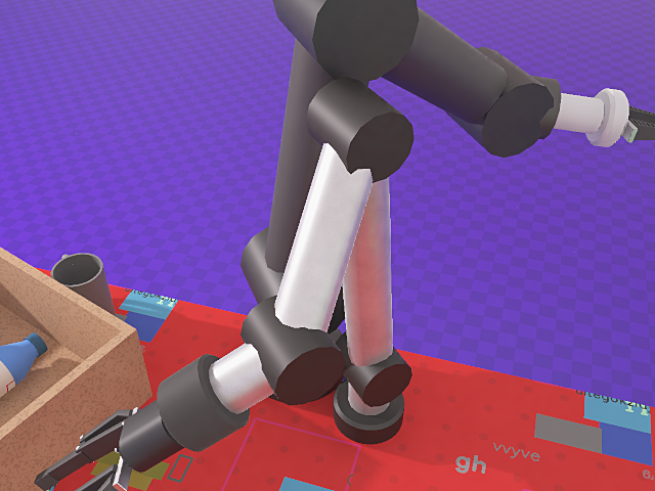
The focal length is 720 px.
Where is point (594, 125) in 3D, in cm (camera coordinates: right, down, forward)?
(33.2, -15.0, 90.8)

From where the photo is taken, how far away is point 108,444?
2.225 feet

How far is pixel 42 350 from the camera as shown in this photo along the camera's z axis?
0.912 meters

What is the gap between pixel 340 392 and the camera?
857 mm

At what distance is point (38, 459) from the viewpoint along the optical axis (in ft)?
2.489

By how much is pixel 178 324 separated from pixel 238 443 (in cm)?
21.8

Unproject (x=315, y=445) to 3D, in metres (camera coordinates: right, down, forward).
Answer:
(-0.014, 0.234, 0.840)

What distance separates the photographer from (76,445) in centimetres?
80.3

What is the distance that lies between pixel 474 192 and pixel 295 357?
7.690 feet

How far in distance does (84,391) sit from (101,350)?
4.8 cm

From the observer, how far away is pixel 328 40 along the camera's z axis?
1.992ft

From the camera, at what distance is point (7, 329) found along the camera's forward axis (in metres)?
0.976

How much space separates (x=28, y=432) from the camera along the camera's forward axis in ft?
2.394

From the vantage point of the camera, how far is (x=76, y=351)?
935mm

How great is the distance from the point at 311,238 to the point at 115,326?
348 millimetres

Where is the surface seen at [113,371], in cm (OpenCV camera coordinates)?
(-24.5, 14.5, 81.0)

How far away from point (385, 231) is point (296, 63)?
17.7cm

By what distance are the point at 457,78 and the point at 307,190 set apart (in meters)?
0.204
